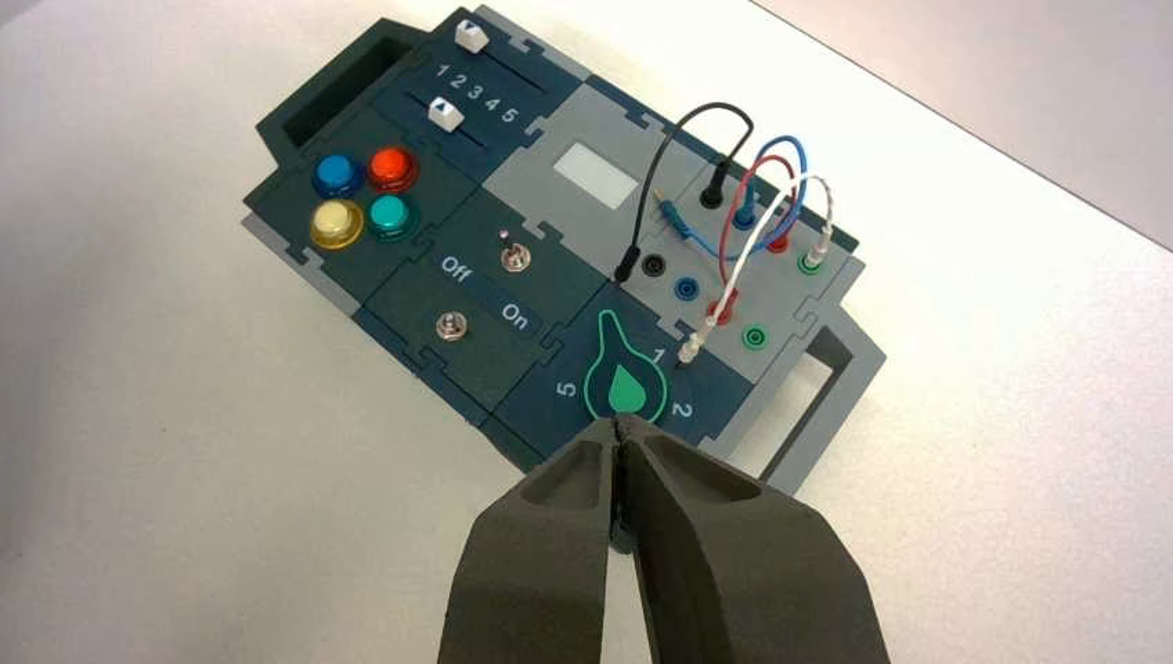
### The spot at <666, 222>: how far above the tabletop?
Around 86mm.

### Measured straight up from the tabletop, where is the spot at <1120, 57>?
Around 44mm.

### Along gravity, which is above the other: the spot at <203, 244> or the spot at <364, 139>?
The spot at <364, 139>.

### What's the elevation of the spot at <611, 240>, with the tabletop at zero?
Around 86mm.

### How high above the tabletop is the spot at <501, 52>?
Around 87mm.

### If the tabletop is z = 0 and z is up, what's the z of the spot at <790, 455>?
Around 86mm.

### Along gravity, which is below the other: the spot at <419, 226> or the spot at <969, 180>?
The spot at <969, 180>.

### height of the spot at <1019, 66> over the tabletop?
Around 45mm.

